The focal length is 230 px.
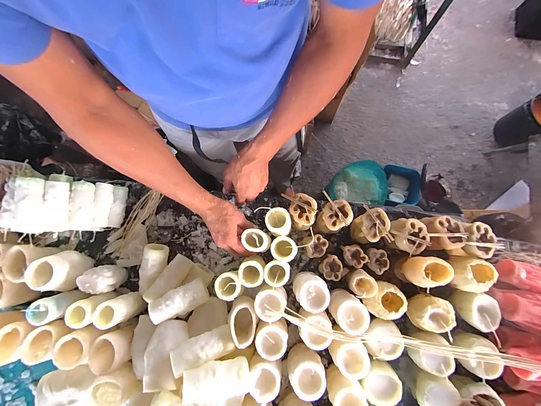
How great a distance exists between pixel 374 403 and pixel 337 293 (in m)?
0.205

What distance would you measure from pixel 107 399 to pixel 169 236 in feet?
1.105

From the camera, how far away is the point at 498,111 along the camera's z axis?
1242 mm

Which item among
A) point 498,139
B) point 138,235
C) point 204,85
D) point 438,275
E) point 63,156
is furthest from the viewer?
point 498,139

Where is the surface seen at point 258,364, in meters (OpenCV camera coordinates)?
(-0.022, 0.298, 0.426)

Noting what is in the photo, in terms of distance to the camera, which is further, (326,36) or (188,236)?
(188,236)

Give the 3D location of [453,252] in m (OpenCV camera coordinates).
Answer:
(0.416, 0.112, 0.527)

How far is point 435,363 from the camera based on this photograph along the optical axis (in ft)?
1.477

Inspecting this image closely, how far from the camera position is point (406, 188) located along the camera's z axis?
1104mm

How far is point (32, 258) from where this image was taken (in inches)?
19.58

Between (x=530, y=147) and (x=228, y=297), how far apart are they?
154.3 cm

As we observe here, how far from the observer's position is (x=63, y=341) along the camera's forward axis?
465 mm

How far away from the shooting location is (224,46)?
0.784ft

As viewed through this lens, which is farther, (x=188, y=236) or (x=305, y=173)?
(x=305, y=173)

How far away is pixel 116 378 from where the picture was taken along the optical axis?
44.5 centimetres

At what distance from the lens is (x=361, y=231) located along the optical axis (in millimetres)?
516

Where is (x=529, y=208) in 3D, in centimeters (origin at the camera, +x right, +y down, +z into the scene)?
(120.7, 2.7, 108.1)

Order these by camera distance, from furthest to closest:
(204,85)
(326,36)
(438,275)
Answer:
(438,275) > (326,36) > (204,85)

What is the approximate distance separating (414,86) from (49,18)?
161.5 cm

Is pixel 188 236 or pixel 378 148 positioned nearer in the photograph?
pixel 188 236

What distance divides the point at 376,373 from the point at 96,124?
645mm

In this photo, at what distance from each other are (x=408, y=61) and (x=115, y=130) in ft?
5.282

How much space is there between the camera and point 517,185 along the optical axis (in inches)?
47.59
